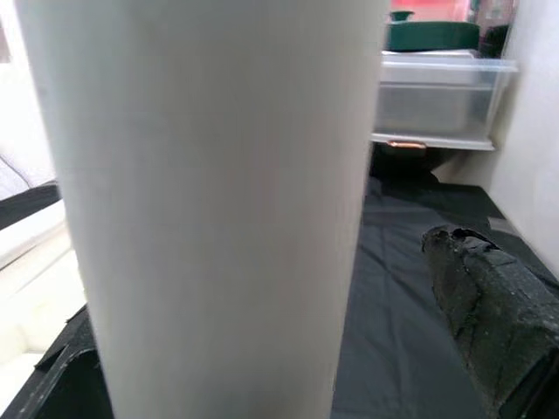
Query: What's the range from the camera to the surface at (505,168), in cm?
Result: The estimated depth of the surface at (505,168) from the camera is 58.9 cm.
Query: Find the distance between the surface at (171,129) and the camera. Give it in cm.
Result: The surface at (171,129) sits 4.7 cm from the camera.
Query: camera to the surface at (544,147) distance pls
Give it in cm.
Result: In this image, the depth of the surface at (544,147) is roughly 49.0 cm.
